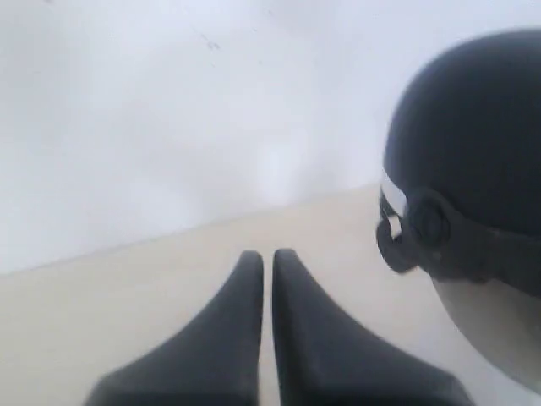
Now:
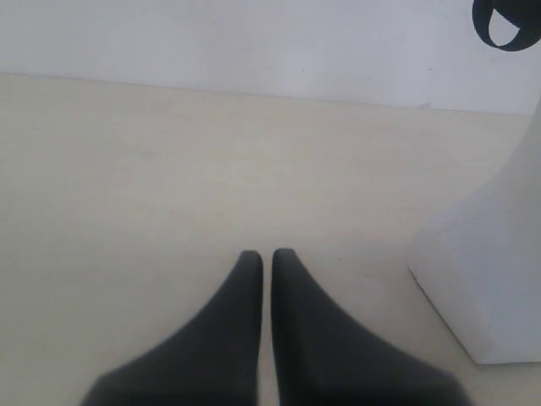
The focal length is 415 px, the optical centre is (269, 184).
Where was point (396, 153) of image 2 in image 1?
[365, 259]
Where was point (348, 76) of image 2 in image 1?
[313, 182]
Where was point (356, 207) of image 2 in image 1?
hidden
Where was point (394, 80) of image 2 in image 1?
[351, 173]
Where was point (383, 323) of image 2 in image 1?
out of view
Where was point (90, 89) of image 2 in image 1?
[117, 269]
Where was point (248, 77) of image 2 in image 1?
[234, 209]
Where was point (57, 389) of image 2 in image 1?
out of view
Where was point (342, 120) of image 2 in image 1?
[318, 231]
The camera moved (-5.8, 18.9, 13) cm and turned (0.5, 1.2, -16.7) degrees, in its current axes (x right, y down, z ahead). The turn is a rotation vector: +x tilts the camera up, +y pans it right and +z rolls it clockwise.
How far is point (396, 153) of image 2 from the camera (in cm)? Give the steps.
In image 1: (365, 259)
Lens distortion: small
With the camera's turn undone = (365, 259) rotated by (-0.5, -1.2, 16.7) degrees = (330, 286)
Disparity in y = 286 - 153 = 133 px
Pixels from centre = 286 - 184 = 102 px
Depth = (focal length * move down - pixels from centre * move ahead) / disparity = (415 * 18.9 - 102 * 13) / 133 = (7843.5 - 1326) / 133 = 6517.5 / 133 = 49.0 cm
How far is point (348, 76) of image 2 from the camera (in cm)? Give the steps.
In image 1: (313, 182)
Lens distortion: small
With the camera's turn undone = (313, 182) rotated by (-0.5, -1.2, 16.7) degrees = (303, 197)
Disparity in y = 197 - 76 = 121 px
Pixels from centre = 197 - 184 = 13 px
Depth = (focal length * move down - pixels from centre * move ahead) / disparity = (415 * 18.9 - 13 * 13) / 121 = (7843.5 - 169) / 121 = 7674.5 / 121 = 63.4 cm
